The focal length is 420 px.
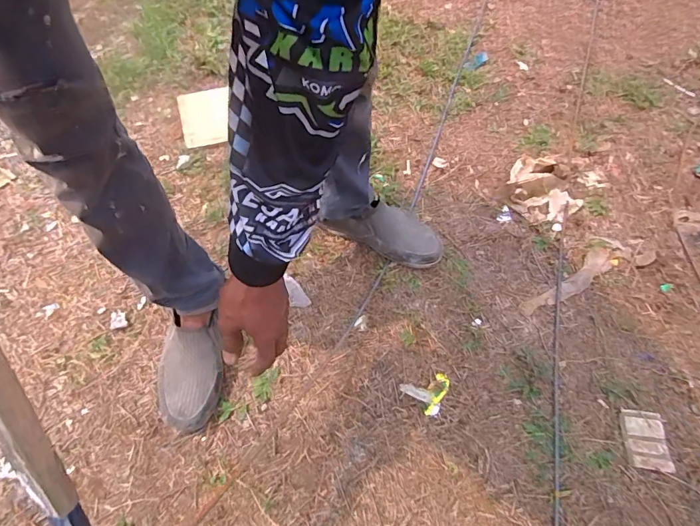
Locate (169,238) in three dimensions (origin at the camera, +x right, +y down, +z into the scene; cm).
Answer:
(-25.3, -3.5, 59.2)

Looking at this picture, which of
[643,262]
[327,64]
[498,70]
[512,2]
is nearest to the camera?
[327,64]

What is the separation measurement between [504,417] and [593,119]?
2.501ft

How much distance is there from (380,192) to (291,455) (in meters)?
0.524

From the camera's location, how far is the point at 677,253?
80.0 cm

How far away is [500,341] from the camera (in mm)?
729

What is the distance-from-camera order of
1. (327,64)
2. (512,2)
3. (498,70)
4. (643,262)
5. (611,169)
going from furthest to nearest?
(512,2)
(498,70)
(611,169)
(643,262)
(327,64)

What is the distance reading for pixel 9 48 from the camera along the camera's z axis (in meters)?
0.339

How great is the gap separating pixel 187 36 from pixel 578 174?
1.116 m

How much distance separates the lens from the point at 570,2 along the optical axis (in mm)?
1306

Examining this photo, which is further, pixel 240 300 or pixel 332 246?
pixel 332 246

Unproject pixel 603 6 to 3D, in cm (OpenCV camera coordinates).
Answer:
(76.8, -77.5, 127.9)

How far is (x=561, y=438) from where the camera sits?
63.3 cm

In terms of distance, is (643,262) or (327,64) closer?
(327,64)

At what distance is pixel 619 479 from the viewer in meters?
0.597

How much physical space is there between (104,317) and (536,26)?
135.7cm

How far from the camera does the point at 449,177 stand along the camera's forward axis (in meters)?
0.949

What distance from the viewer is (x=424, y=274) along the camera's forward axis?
81.1 cm

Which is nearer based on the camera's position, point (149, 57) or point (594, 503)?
point (594, 503)

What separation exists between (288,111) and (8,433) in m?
0.291

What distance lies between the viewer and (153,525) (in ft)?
1.928

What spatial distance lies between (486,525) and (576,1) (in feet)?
4.800

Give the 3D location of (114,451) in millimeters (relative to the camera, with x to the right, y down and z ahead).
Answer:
(-358, 285, 642)
